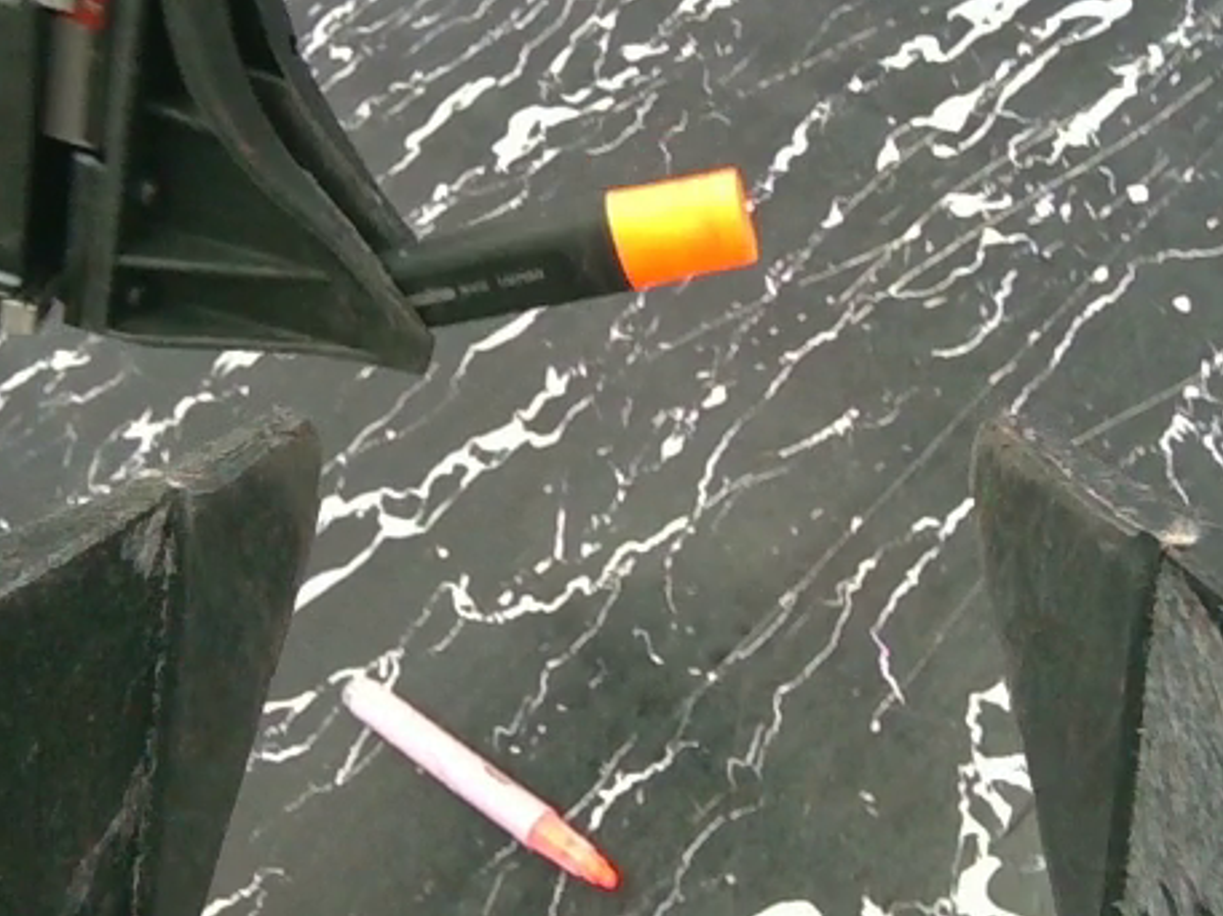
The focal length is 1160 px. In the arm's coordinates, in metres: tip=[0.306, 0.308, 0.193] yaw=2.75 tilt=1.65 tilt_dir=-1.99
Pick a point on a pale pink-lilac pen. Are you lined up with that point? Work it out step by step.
Pale pink-lilac pen: at (402, 727)
Where the gripper would land if lowered vertically: (909, 885)
Error right in the image ≈ -0.135 m
Error up in the image ≈ 0.055 m
Image right, in the arm's axes = (cos(yaw), sin(yaw)) = (cos(2.75), sin(2.75)) = (-0.924, 0.382)
Image up, in the arm's axes = (-sin(yaw), cos(yaw)) = (-0.382, -0.924)
Move = error right · image right + error up · image up = -0.135 · (-0.924, 0.382) + 0.055 · (-0.382, -0.924) = (0.104, -0.102) m
Goal = tip + move = (0.306, 0.308) + (0.104, -0.102) = (0.410, 0.206) m
Distance to move = √(0.104² + (-0.102)²) = 0.146 m
Lined up (within 0.02 m)? 0.146 ≥ 0.02, so no
